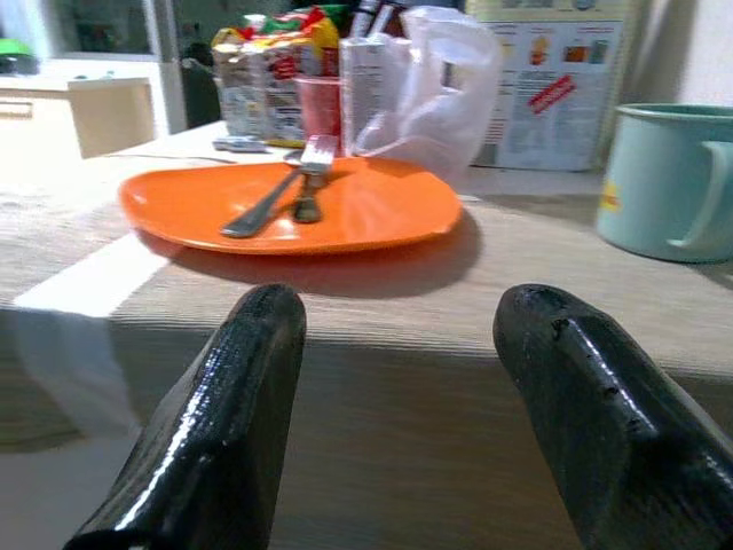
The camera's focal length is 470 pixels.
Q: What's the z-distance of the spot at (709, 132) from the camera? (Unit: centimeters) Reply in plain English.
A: About 23.0 centimeters from the camera.
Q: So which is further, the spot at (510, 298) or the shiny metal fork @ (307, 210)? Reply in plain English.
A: I think the shiny metal fork @ (307, 210).
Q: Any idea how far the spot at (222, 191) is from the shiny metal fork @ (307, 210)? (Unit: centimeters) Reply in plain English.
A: Straight line: 8.2 centimeters.
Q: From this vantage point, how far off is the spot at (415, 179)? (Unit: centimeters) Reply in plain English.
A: Its depth is about 37.8 centimeters.
